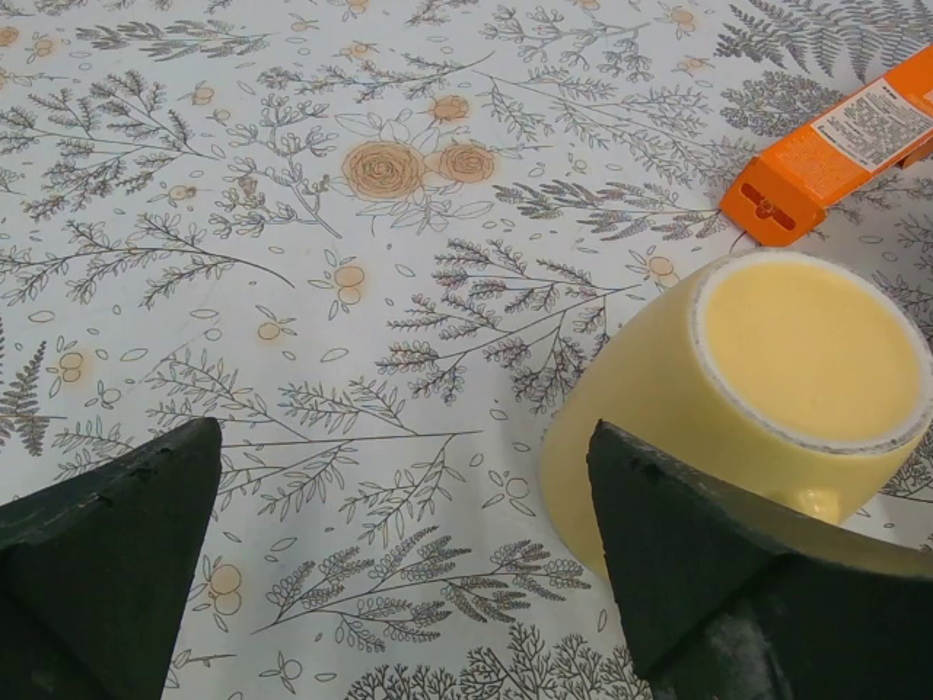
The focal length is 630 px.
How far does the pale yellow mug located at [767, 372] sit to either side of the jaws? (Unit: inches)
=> 3.2 inches to the right, roughly.
